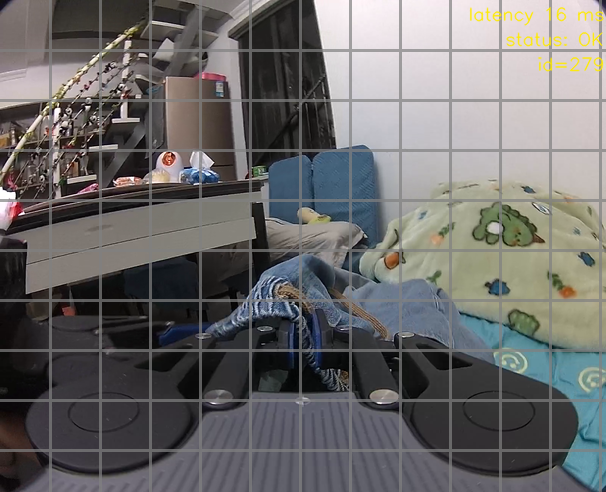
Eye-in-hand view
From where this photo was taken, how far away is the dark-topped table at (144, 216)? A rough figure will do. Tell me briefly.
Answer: About 623 millimeters from the camera.
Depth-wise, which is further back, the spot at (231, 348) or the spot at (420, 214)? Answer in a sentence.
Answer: It would be the spot at (420, 214).
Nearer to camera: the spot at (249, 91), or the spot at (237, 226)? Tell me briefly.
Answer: The spot at (237, 226), it seems.
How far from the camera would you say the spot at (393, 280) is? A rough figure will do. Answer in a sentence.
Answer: Its depth is about 673 millimeters.
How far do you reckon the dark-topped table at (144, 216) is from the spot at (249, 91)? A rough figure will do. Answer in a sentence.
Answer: The distance is about 1666 millimeters.
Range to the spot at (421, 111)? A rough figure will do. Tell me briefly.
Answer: 1072 millimeters from the camera.
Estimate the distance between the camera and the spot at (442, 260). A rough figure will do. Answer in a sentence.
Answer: I'd estimate 606 millimeters.
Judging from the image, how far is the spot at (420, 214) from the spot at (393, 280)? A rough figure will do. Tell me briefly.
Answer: 297 millimeters or so.
